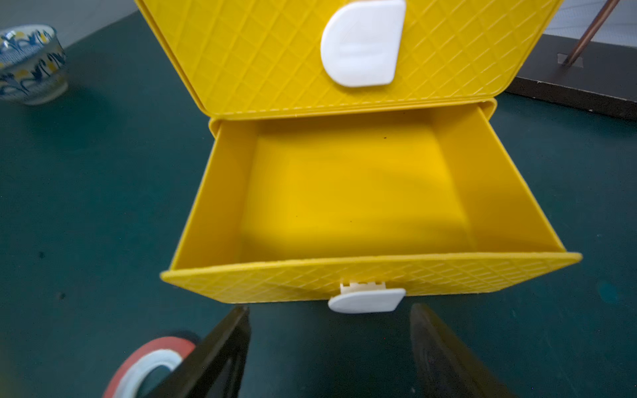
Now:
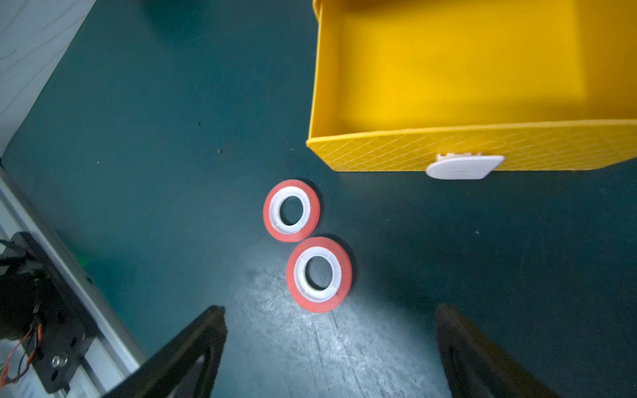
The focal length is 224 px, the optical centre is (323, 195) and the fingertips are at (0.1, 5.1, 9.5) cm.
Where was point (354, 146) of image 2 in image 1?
[232, 279]
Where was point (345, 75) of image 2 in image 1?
[252, 194]
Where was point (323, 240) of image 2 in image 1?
out of view
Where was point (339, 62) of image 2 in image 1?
[246, 181]
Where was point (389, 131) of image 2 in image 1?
[270, 263]
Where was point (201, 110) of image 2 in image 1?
[54, 235]
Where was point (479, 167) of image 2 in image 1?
[385, 300]
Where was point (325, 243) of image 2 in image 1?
out of view
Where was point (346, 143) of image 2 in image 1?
[218, 277]
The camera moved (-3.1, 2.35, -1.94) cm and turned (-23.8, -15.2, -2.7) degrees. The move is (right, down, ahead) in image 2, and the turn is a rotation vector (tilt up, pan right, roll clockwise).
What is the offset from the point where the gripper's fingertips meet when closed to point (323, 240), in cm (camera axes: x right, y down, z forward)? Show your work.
Match in image 1: out of view, so can't triangulate
Depth by eye ~ 18.5 cm
Right of the camera ~ 0.0 cm
Down from the camera ~ 3.5 cm
From the fingertips = (right, down, depth) - fingertips = (0.0, 3.5, 18.5) - (0.1, 5.1, 9.5) = (-0.1, -1.6, 9.0) cm
If I closed now, would that point be between the fingertips? no
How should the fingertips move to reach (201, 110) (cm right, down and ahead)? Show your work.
Match in image 1: (54, 235)
Lens distortion: small
With the camera's turn undone = (54, 235) rotated by (23.8, 15.2, 2.7) degrees = (163, 132)
Shift in x = 163 - 201 = -38 px
Pixels from centre = 163 - 323 = -160 px
Depth = (focal length * move right - pixels from centre * move ahead) / shift = (224 * (-3.1) - (-160) * (-1.94)) / (-38) = (-694.4 - 310.4) / (-38) = -1004.8 / (-38) = 26.4 cm
Right of the camera ~ -14.5 cm
Down from the camera ~ -9.3 cm
From the fingertips = (right, down, depth) - fingertips = (-14.5, -9.3, 26.4) - (0.1, 5.1, 9.5) = (-14.6, -14.4, 16.9) cm
If I closed now, would that point be between the fingertips? no
